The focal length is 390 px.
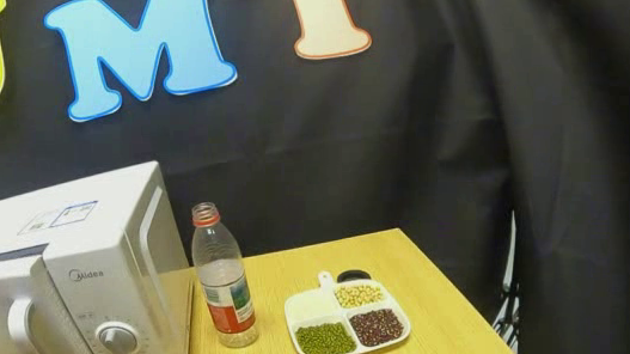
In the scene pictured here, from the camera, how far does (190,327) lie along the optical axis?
0.496 m

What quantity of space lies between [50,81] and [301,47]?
1.682 ft

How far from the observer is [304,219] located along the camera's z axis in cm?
80.9

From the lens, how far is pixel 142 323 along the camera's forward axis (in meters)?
0.307

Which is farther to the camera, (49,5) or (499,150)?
(499,150)

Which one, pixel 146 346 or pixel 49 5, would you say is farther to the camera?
pixel 49 5

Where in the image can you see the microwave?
[60,301]

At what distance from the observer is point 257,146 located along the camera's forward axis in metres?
0.757

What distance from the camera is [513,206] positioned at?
0.803 meters

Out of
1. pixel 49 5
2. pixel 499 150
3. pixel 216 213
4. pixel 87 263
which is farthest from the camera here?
pixel 499 150

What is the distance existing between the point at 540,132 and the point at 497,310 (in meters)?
0.554

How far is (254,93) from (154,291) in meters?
0.505

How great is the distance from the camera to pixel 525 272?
0.685 metres

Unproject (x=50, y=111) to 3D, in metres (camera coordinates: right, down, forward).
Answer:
(-0.514, -0.175, 0.630)

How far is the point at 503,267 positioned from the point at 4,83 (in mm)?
1243

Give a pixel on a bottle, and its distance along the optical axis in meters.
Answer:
[221,275], 0.415 meters

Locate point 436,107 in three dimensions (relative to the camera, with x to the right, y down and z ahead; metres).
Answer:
(0.272, -0.179, 0.805)

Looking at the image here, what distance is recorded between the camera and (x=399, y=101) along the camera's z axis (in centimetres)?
79.3

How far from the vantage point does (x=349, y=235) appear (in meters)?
0.840
